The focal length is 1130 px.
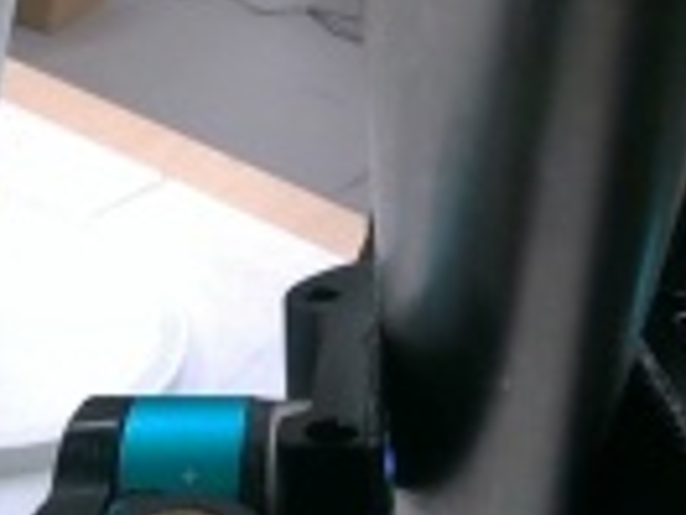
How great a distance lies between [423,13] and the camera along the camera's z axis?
0.207 feet

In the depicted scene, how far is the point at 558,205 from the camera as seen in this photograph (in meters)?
0.069

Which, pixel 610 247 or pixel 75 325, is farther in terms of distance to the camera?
pixel 75 325

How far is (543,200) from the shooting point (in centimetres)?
6.9

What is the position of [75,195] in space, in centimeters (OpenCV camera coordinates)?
(-14.1, -3.2, 60.4)

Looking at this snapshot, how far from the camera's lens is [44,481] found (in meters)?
0.404

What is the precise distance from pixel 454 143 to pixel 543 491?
34mm

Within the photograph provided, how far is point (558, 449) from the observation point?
86 millimetres

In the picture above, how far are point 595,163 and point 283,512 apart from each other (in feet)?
0.112

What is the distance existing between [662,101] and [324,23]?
3.408 meters

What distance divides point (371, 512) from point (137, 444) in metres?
0.019

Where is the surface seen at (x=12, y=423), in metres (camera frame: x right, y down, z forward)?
(-0.119, 0.060, 0.409)

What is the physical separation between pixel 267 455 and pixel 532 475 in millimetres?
21

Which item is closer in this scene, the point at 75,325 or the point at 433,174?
the point at 433,174

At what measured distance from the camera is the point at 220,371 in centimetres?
49.8

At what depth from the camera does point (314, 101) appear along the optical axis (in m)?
2.765

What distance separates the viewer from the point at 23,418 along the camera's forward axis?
1.354ft

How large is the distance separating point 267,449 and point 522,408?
0.064 feet

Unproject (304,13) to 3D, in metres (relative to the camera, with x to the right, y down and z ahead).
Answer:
(-0.114, -0.733, 3.444)

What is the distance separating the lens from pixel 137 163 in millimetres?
664
